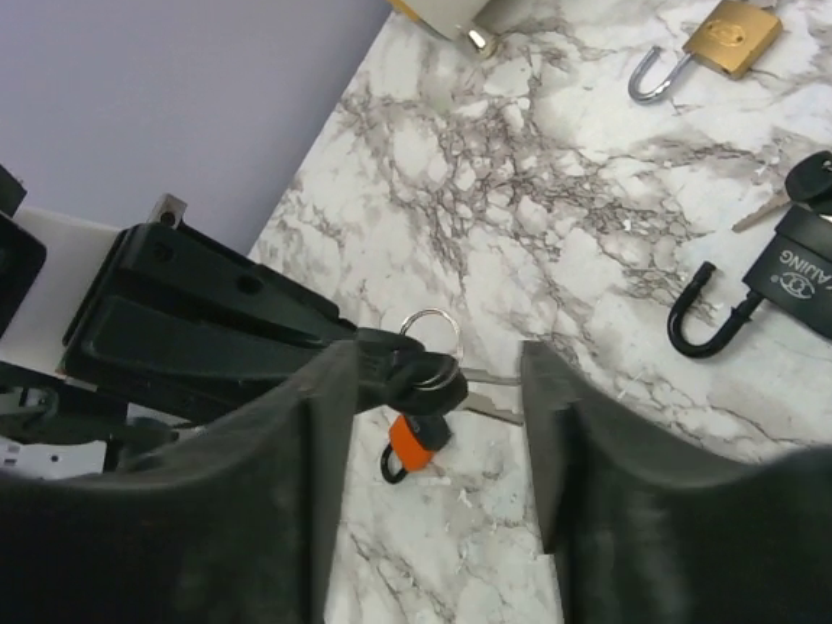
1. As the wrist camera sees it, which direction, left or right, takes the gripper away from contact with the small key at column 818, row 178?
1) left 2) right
1
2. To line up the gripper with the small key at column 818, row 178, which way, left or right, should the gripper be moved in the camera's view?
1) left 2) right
2
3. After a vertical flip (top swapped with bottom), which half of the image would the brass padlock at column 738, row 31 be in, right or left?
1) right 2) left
1
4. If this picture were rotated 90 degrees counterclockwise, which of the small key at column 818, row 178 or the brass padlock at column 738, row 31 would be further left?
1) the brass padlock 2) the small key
1
